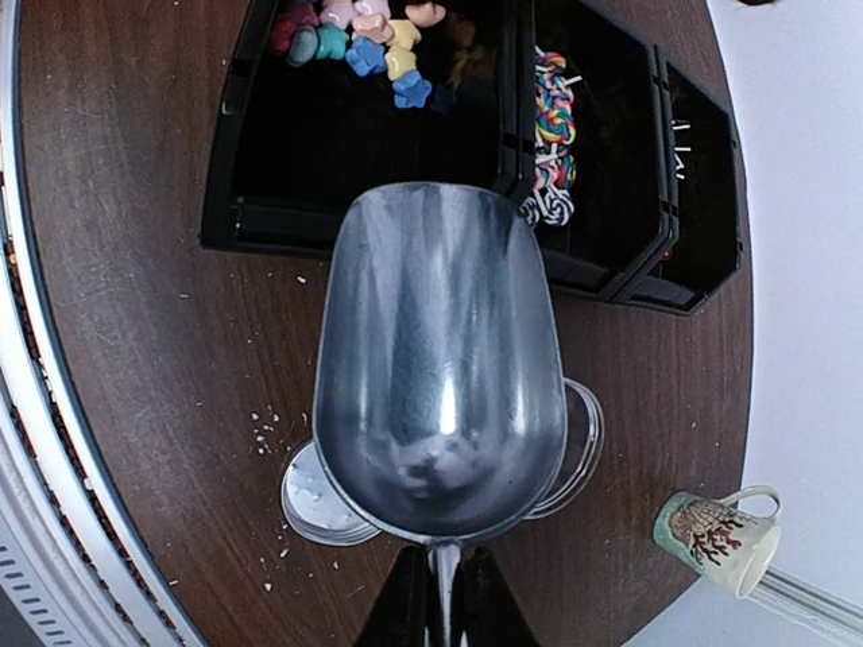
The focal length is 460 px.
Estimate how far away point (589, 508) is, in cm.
41.0
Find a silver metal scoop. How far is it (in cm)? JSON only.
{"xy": [441, 405], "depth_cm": 10.3}
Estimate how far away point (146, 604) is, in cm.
23.4
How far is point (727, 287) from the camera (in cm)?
47.8
